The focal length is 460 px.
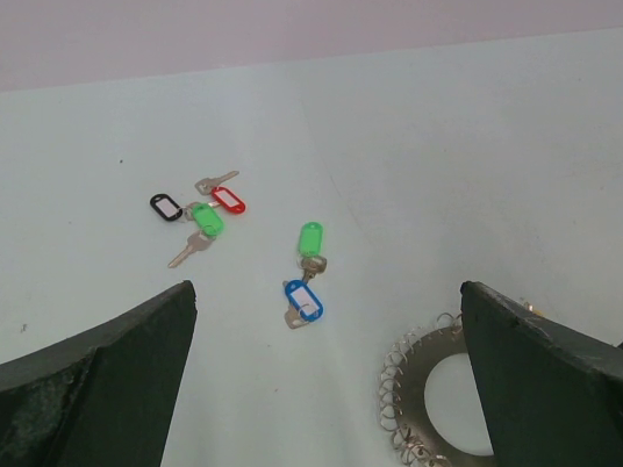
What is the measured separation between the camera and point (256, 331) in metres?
0.425

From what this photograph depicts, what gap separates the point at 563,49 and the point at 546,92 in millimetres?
132

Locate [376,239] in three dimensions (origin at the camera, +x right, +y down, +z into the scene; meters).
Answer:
(0.070, 0.007, 0.490)

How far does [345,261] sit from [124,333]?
0.379 metres

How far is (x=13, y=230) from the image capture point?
0.494m

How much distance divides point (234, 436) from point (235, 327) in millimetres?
98

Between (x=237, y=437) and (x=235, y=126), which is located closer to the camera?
(x=237, y=437)

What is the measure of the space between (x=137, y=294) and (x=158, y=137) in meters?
0.228

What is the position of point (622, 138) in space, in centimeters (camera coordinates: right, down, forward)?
(42.3, -12.9, 59.5)

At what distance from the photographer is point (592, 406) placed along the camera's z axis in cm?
7.3

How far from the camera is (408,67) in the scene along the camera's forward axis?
68.5 cm

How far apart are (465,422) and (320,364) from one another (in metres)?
0.133

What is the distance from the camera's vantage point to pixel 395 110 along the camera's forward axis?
0.622m

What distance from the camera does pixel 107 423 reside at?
0.093m

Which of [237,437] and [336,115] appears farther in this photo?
[336,115]

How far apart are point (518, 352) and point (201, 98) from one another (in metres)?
0.606

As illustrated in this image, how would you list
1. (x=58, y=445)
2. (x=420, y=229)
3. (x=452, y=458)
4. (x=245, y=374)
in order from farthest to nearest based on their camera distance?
1. (x=420, y=229)
2. (x=245, y=374)
3. (x=452, y=458)
4. (x=58, y=445)

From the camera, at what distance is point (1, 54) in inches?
23.41

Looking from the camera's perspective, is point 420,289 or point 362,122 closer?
point 420,289

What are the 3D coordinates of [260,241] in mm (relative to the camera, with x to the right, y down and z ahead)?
(-54, 8, 488)

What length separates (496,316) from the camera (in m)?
0.116

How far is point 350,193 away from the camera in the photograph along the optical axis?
53.1 centimetres

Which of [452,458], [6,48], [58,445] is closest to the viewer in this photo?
[58,445]
